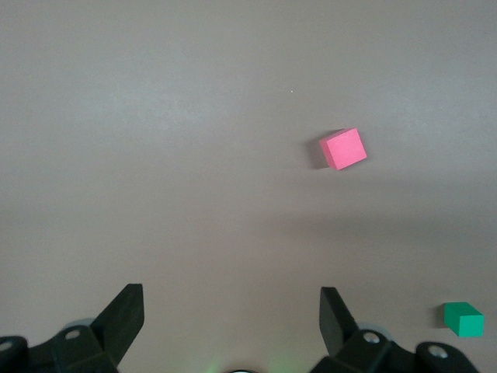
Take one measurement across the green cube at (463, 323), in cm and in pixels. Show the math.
Actual size ≈ 7.2 cm
Endpoints: (463, 302), (463, 337)
Size in pixels = 337 - 302 = 35 px
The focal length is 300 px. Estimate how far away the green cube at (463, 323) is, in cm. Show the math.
Depth = focal length × actual size / size in pixels = 300 × 7.2 / 35 = 61.7 cm
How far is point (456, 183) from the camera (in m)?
0.620
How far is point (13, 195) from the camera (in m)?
0.630
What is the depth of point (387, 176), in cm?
61.9
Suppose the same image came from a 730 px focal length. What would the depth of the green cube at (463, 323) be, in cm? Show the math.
Depth = focal length × actual size / size in pixels = 730 × 7.2 / 35 = 150.2 cm
